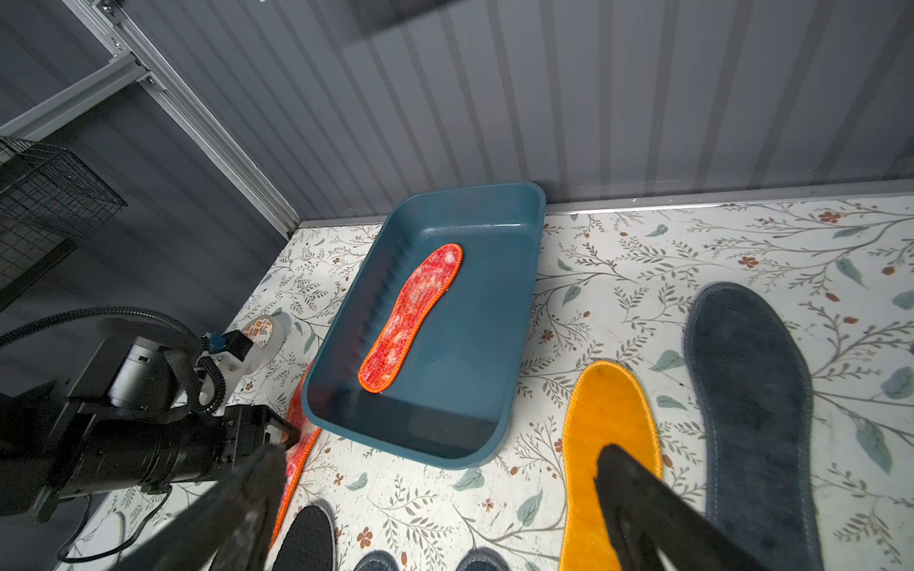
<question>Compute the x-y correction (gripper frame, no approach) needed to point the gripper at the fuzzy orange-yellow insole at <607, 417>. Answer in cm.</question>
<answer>Shift 15.6 centimetres right and 15.8 centimetres down.</answer>
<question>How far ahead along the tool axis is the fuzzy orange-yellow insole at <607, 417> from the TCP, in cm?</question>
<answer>It's 15.7 centimetres.</answer>
